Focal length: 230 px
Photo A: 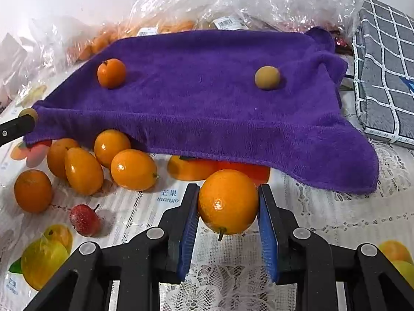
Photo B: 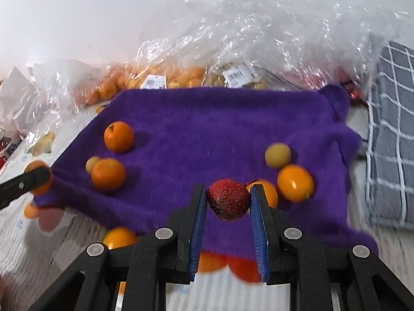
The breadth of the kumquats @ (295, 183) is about thirty-one millimetres.
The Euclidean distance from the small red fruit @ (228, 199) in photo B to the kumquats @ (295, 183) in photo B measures ninety-six millimetres.
